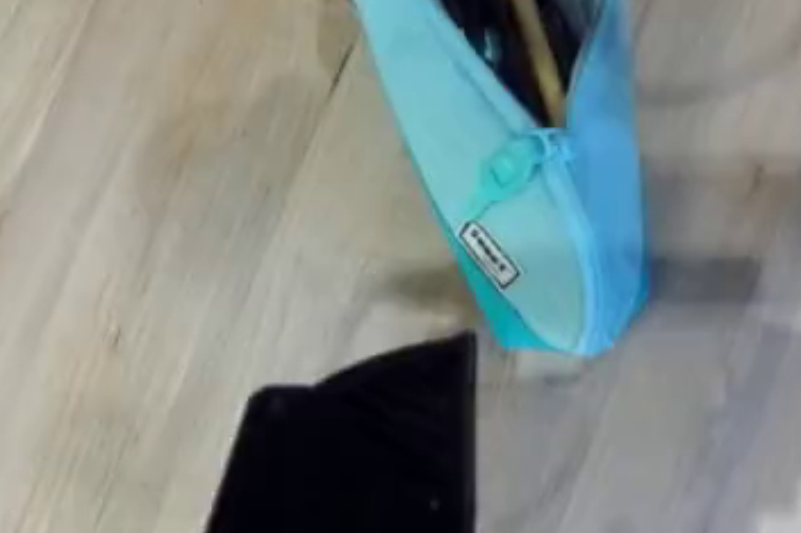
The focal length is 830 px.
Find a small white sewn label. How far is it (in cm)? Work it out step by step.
Position in the image: (488, 256)
Edge pixels: (462, 226), (513, 282)
Size in the image = sqrt((513 - 462)^2 + (282 - 226)^2) = 76 px
Real size ≈ 3.2 cm
Depth = focal length * real size / size in the image = 830 * 3.2 / 76 = 34.9 cm
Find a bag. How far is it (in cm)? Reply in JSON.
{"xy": [533, 187], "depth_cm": 31.7}
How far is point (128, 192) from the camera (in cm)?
42.3
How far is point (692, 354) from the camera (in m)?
0.391
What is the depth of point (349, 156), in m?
0.414
